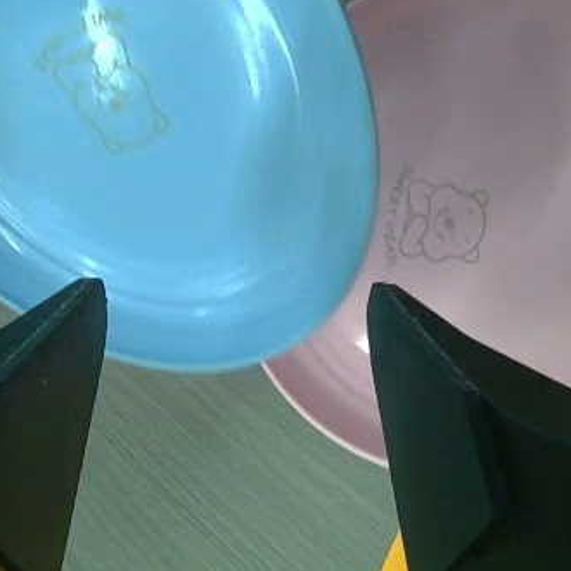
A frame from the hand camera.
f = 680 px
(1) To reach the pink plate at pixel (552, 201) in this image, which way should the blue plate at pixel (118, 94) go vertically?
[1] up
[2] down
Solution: 2
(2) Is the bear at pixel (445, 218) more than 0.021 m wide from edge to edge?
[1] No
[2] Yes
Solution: 2
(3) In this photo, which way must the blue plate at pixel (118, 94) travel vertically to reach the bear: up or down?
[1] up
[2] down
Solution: 2
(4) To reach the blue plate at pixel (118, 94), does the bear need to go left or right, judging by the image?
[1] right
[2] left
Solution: 2
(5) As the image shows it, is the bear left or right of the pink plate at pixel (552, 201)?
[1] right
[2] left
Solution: 2
